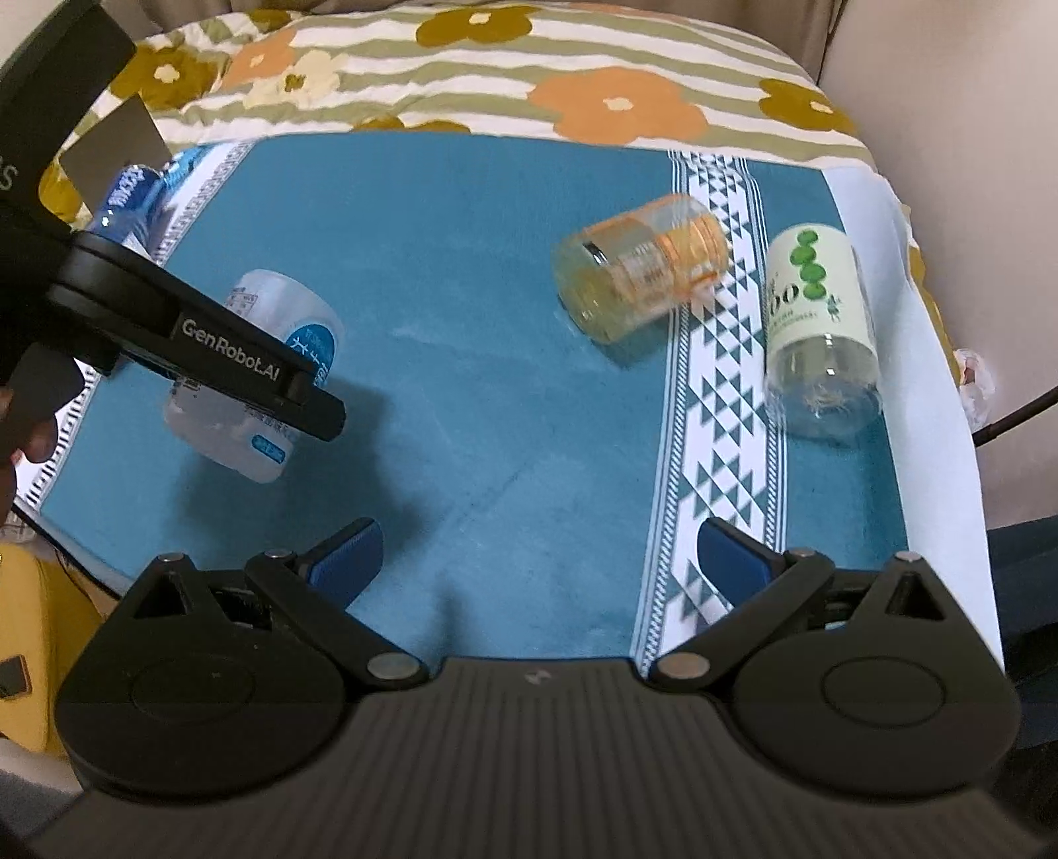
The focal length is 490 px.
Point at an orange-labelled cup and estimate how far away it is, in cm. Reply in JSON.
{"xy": [638, 267], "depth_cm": 22.1}
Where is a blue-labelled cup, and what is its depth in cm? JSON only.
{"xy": [259, 304], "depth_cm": 16.9}
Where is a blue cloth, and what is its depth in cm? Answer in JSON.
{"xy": [462, 330], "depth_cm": 26.9}
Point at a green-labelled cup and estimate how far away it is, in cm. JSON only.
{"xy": [816, 317], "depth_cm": 20.6}
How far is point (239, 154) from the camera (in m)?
0.37
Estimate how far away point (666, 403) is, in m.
0.25
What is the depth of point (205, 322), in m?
0.12
